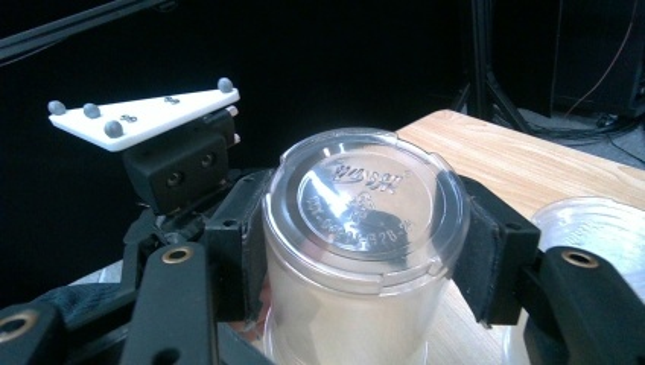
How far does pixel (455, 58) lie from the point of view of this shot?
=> 1409 mm.
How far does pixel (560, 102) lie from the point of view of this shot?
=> 1325 mm.
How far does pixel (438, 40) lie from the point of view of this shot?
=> 1322 mm.
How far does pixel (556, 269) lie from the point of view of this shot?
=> 62 mm.
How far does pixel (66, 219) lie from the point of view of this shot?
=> 915 mm.
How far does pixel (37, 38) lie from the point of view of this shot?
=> 738 mm.
